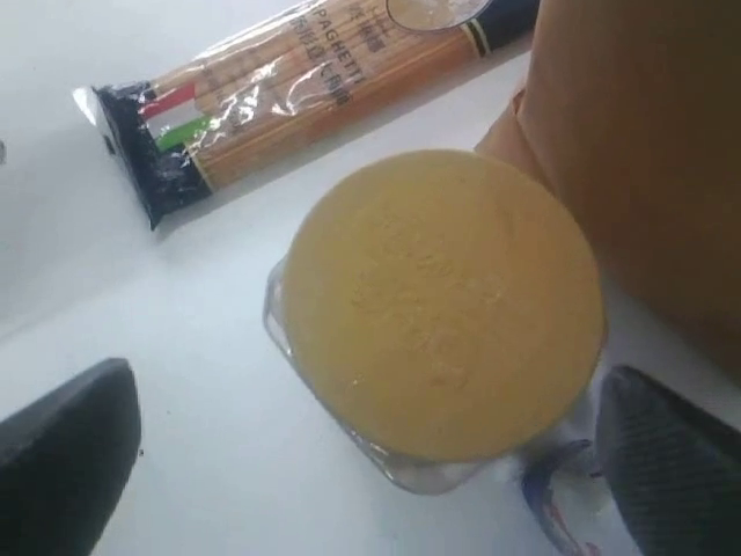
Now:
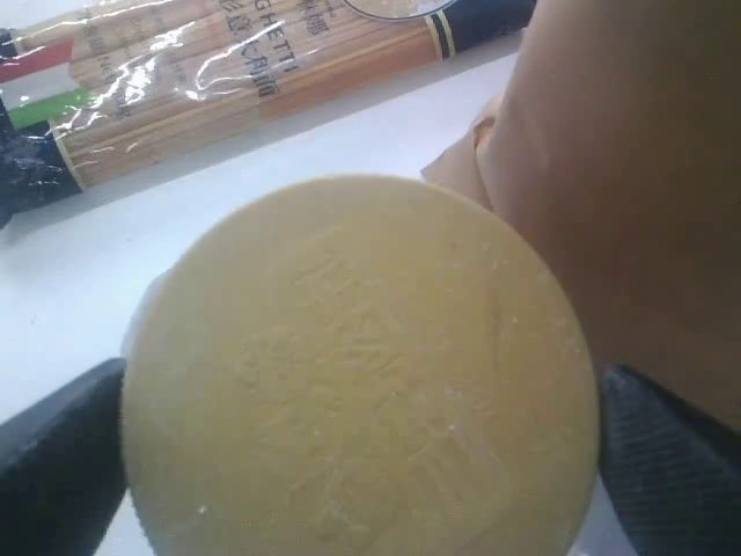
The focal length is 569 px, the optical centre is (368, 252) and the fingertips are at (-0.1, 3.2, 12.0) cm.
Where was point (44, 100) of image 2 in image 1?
[179, 127]
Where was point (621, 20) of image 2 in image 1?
out of view
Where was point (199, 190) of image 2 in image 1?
[299, 184]
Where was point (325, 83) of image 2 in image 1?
[387, 89]
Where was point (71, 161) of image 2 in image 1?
[203, 170]
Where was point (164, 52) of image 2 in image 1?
[263, 81]
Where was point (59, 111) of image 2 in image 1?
[191, 134]
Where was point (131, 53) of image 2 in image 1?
[238, 86]
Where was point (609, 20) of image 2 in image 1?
out of view
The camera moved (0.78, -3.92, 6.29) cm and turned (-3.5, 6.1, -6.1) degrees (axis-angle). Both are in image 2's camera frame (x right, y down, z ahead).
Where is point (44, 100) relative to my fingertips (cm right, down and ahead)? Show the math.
Same point in image 1: (179, 127)
Lens distortion: small
Without the rotation = (179, 127) rotated by (3.5, -6.1, 6.1) degrees = (123, 60)
Shift in x = 123 - 44 = 79 px
Pixels from centre = 123 - 368 = -245 px
Depth = (focal length · move right - pixels from centre · move ahead) / shift = (569 · 0.78 - (-245) · 6.29) / 79 = (443.82 - (-1541.05)) / 79 = 1984.87 / 79 = 25.1 cm
Right of the camera ≈ -14.1 cm
Down from the camera ≈ -6.6 cm
From the fingertips = (right, down, depth) - fingertips = (-14.1, -6.6, 25.1) - (-0.1, 3.2, 12.0) = (-14.0, -9.8, 13.1) cm
Between the fingers? no
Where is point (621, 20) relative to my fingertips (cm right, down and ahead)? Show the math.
Same point in image 1: out of view, so can't triangulate
Depth by eye ≈ 11.8 cm
Right of the camera = (x - centre x) · depth / focal length = (621 - 368) · 11.8 / 569 = 5.2 cm
Down from the camera = (y - centre y) · depth / focal length = (20 - 252) · 11.8 / 569 = -4.8 cm
From the fingertips = (right, down, depth) - fingertips = (5.2, -4.8, 11.8) - (-0.1, 3.2, 12.0) = (5.3, -8.0, -0.2) cm
Between the fingers? no
